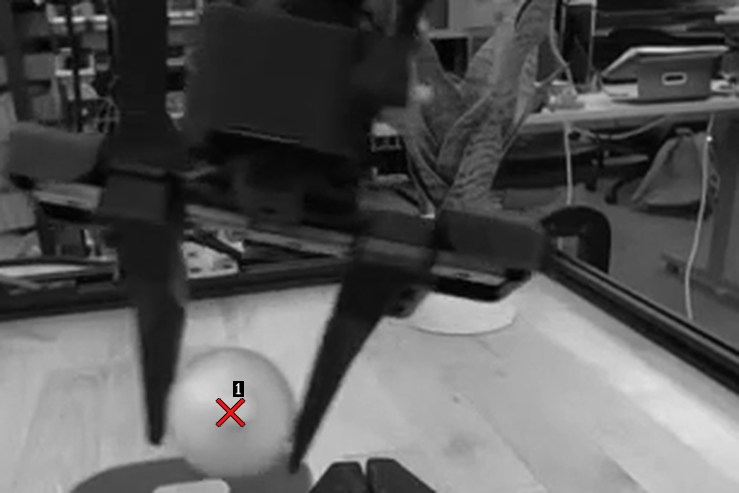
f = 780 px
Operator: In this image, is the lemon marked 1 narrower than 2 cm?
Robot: No
